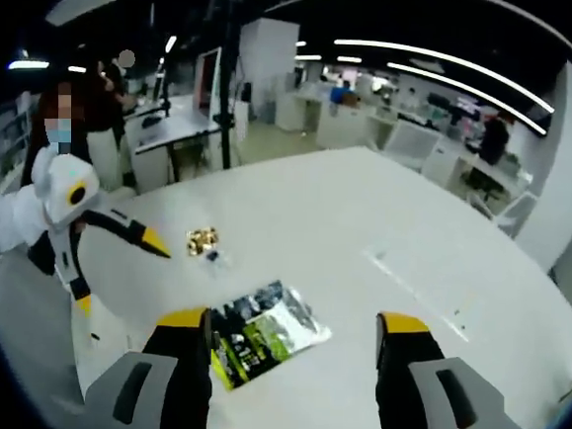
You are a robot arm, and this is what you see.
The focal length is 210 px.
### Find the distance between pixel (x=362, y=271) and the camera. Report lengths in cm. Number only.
34.8

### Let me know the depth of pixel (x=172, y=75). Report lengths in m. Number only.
3.098

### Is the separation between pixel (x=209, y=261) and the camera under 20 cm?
no

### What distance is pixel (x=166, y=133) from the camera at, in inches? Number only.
21.4

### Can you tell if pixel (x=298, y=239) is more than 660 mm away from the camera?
no

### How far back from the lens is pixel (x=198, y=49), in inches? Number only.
118.3

